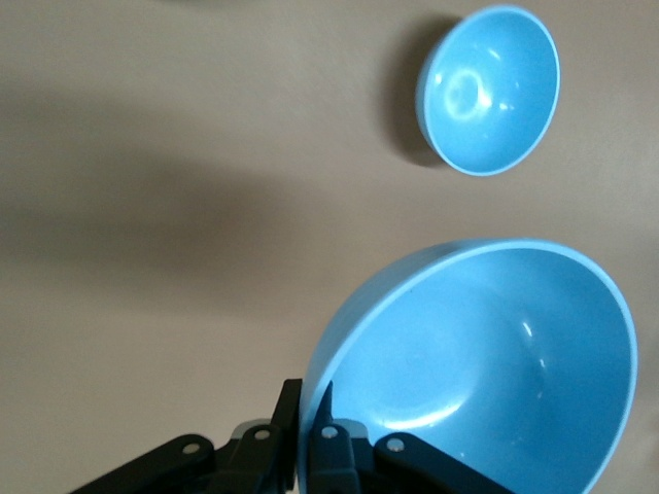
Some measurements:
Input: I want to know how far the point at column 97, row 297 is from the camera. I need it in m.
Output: 0.355 m
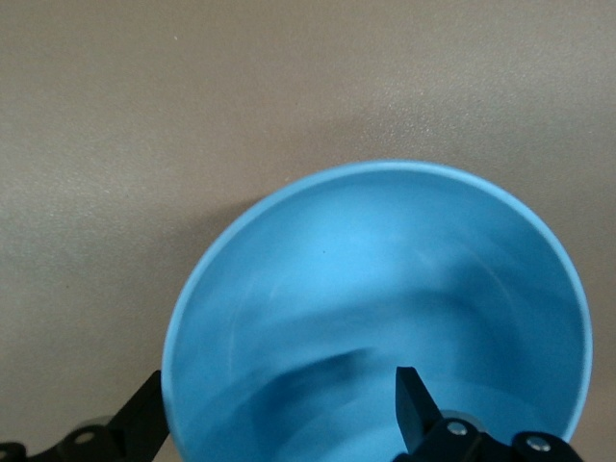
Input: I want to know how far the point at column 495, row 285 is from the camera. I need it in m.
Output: 0.147 m
